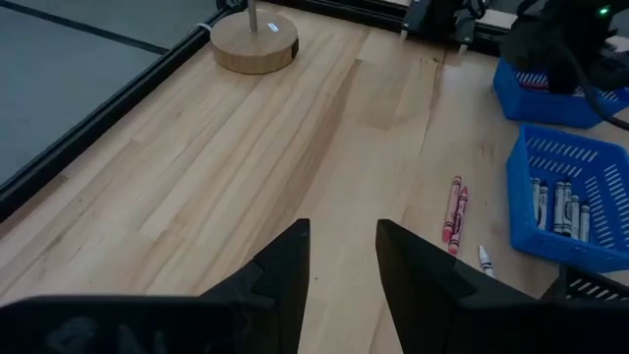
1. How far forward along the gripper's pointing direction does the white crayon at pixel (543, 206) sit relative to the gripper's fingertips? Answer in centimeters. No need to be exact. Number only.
23
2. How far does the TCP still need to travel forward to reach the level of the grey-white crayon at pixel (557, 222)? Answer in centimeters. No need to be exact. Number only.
21
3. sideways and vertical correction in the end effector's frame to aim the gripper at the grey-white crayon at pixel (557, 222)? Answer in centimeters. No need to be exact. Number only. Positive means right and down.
25, 11
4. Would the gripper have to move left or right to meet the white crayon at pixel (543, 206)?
right
